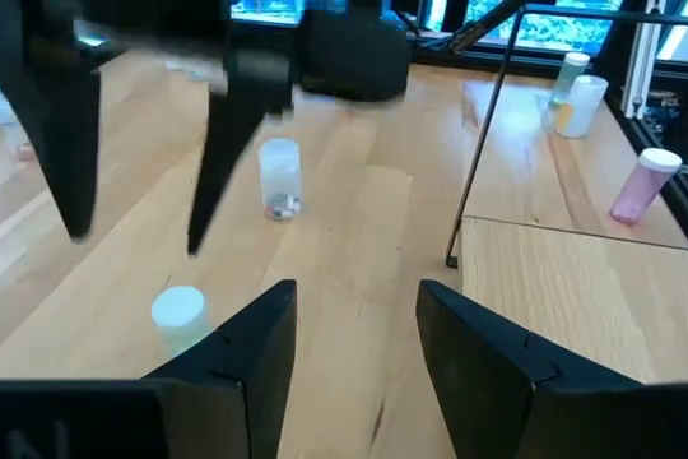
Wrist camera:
To be level with the pink bottle, the gripper must still advance 22.8cm.
With respect to the fingers, the pink bottle is located on the right.
